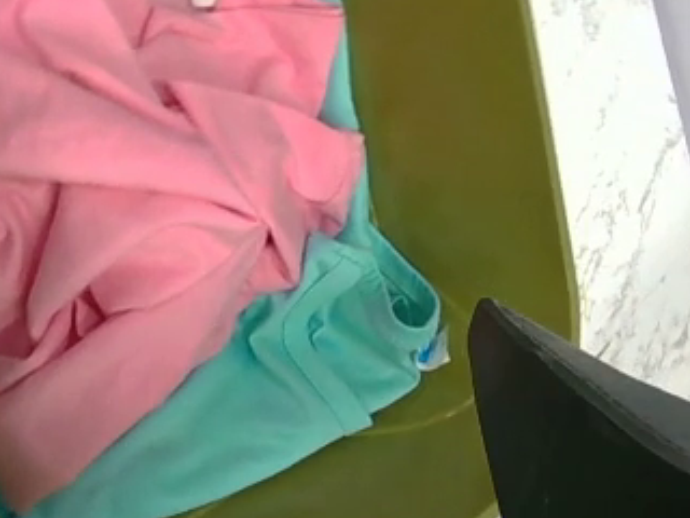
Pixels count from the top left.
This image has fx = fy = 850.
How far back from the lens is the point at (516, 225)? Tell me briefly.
Close to 40.2 centimetres.
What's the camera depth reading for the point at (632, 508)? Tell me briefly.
About 9.5 centimetres from the camera.
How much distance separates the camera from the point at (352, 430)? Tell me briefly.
41.8 centimetres, roughly.
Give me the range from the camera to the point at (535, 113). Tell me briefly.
It's 37.4 centimetres away.
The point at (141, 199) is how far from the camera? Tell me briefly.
31.1 centimetres or so.
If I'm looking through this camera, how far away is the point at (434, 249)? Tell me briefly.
Roughly 44.2 centimetres.
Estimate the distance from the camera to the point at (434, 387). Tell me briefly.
That's 43.2 centimetres.
